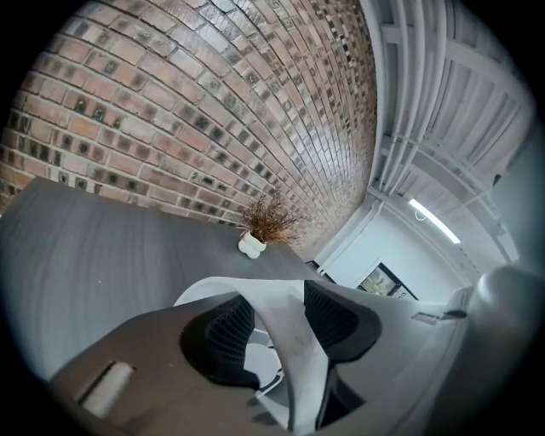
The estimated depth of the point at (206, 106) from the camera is 31.5 cm.
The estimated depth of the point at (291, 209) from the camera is 105.7 cm.
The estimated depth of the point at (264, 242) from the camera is 48.0 cm.
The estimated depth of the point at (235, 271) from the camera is 37.7 cm.
